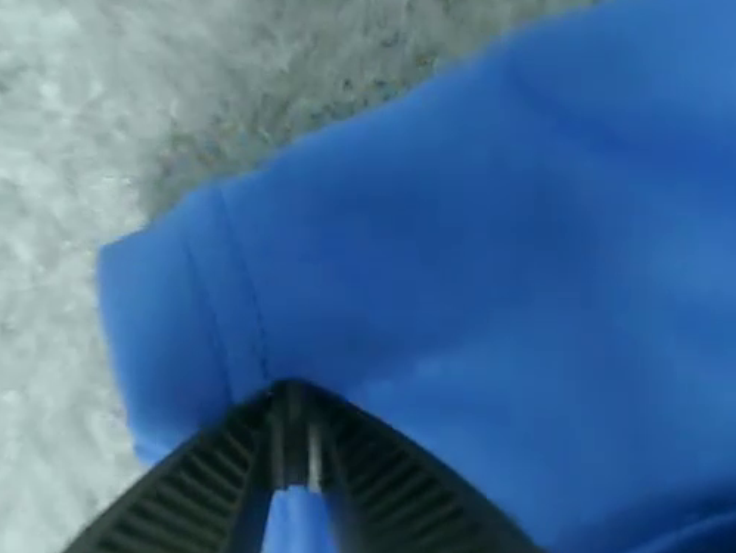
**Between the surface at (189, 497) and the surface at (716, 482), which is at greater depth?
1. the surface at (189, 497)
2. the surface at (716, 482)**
2

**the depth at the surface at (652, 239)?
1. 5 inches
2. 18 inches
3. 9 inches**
1

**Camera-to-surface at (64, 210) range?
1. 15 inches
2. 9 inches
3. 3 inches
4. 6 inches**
4

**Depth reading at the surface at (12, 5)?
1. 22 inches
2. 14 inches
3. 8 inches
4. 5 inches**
4

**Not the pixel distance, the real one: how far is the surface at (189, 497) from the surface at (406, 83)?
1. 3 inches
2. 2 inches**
1

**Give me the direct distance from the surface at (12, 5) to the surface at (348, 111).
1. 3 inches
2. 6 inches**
1

